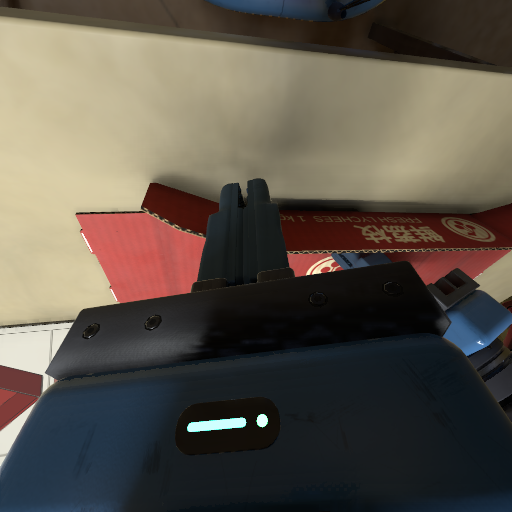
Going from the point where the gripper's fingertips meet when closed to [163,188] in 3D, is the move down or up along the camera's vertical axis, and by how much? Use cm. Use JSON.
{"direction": "up", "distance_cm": 1.9}

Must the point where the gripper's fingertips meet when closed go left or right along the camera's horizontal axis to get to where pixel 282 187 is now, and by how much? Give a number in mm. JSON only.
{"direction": "right", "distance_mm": 27}

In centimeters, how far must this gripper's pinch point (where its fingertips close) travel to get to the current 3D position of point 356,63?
10.8

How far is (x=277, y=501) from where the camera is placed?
0.037 m

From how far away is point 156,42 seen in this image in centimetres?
13.2

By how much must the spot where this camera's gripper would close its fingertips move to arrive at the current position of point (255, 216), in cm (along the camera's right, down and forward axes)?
(0.5, 1.5, -3.9)

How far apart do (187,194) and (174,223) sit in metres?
0.049

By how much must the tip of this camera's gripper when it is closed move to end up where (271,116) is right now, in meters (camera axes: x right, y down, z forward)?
(0.015, -0.062, 0.019)

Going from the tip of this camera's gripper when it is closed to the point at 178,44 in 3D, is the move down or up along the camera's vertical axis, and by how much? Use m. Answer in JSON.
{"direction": "up", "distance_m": 0.081}

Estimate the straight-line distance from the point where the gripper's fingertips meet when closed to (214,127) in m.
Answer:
0.062

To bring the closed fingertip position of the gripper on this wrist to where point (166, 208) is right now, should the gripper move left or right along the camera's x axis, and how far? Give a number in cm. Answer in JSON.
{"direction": "left", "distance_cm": 5.6}

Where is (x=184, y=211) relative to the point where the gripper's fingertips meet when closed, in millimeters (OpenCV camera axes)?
(-46, 1, 27)

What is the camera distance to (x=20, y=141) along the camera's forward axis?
0.158 m

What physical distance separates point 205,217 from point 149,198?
0.129 ft

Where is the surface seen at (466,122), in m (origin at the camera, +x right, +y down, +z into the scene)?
(0.162, -0.103, 0.194)

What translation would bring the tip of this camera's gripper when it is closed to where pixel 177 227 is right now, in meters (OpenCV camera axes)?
(-0.045, 0.014, 0.010)

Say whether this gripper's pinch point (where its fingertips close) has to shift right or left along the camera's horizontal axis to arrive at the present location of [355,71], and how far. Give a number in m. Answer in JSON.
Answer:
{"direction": "right", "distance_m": 0.067}

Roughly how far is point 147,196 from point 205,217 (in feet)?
0.134

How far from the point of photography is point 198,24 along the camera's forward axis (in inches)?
27.53

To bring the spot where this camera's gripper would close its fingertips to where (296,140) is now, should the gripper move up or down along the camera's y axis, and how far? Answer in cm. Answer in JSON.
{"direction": "up", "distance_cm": 5.3}
